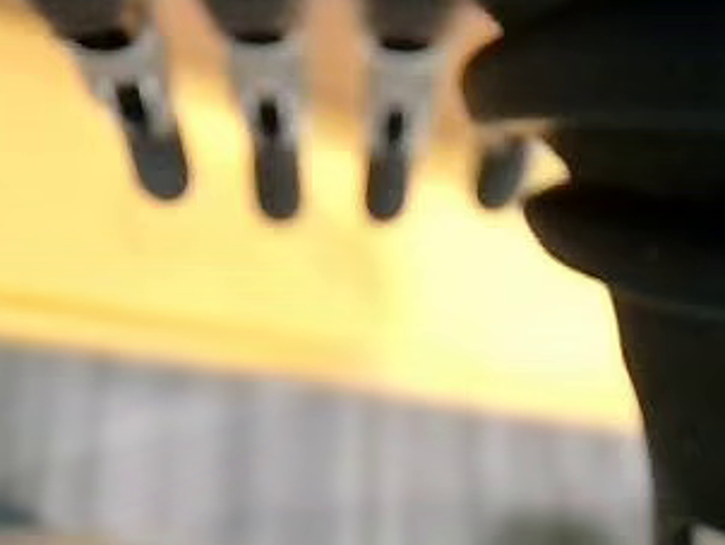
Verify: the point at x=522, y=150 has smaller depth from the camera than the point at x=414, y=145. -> Yes
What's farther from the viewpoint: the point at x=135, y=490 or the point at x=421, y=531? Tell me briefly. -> Probably the point at x=421, y=531.
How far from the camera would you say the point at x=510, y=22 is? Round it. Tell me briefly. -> Close to 7 cm.
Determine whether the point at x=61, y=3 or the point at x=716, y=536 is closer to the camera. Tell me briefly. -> The nearer one is the point at x=716, y=536.
